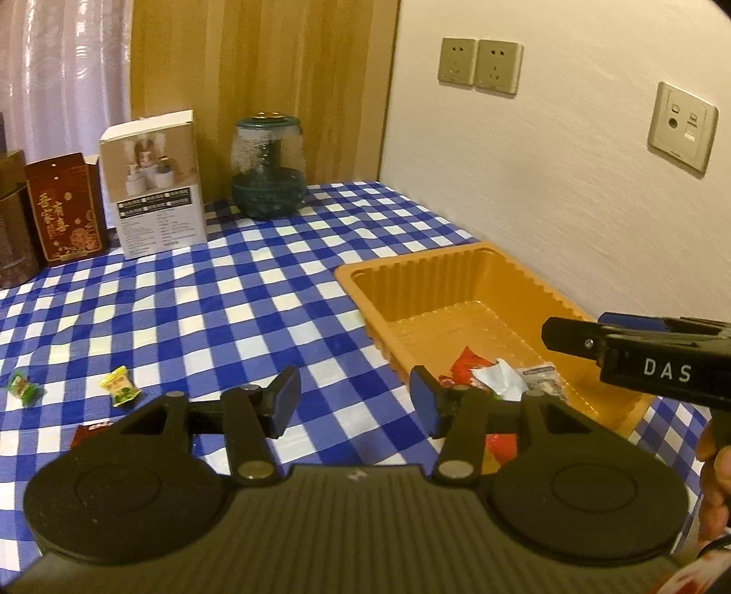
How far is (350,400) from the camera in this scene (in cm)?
27.5

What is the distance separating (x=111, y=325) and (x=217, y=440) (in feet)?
0.667

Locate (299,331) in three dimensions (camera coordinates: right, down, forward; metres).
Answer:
(-0.056, 0.043, 0.341)

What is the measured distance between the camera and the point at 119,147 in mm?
332

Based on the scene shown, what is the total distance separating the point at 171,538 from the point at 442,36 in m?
0.687

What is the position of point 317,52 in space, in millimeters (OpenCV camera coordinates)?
(-70, -435, 516)

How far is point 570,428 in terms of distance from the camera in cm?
7.1

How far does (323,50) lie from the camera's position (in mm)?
520

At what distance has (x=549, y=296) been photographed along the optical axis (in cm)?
32.2

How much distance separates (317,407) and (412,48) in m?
0.652

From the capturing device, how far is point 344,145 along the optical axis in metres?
0.665

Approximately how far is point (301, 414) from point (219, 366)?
0.093 metres

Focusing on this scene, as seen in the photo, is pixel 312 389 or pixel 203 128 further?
pixel 203 128

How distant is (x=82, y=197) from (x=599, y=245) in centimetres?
71.8

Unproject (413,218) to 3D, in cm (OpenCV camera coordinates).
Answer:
(10.4, -12.5, 59.3)

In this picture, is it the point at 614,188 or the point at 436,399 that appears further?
the point at 614,188

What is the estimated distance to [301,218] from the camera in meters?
0.556

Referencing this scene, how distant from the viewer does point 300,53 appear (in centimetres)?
50.3

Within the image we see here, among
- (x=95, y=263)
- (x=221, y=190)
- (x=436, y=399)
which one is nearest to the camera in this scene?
(x=436, y=399)

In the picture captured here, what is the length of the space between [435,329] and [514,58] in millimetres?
413

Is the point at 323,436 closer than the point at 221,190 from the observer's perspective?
Yes

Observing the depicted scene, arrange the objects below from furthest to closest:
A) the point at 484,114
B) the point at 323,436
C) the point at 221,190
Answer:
the point at 221,190 → the point at 484,114 → the point at 323,436

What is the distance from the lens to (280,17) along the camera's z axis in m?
0.442
